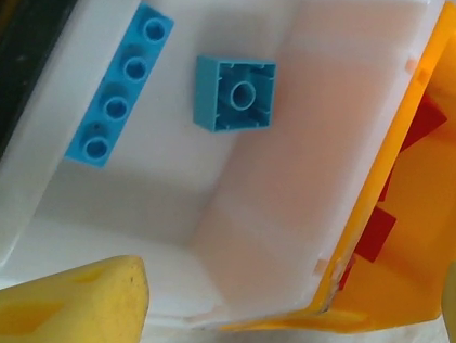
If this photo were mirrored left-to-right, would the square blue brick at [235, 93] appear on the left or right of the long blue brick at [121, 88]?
Left
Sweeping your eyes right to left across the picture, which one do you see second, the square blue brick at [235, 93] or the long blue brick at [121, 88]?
The long blue brick
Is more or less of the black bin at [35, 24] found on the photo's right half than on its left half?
Less
